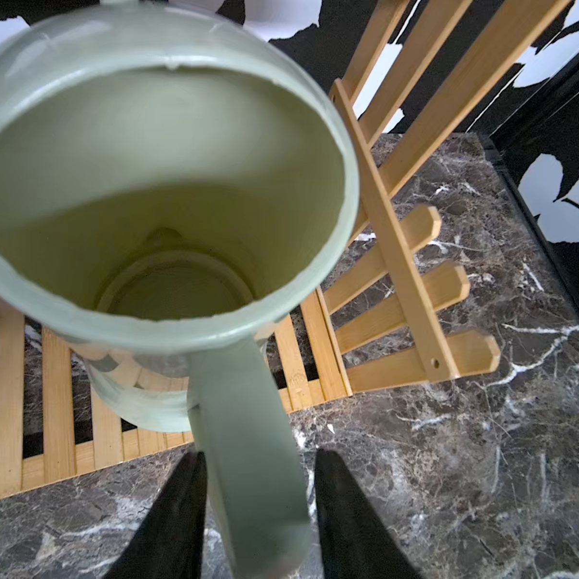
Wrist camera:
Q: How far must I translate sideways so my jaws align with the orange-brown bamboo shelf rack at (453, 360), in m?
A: Right 0.107 meters.
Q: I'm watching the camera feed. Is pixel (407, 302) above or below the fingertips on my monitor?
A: Above.
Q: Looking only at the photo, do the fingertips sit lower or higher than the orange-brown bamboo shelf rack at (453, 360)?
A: Lower.
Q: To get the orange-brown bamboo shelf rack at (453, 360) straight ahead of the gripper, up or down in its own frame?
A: Down.
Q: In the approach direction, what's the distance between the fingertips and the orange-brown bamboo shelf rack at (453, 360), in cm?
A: 7.9 centimeters.
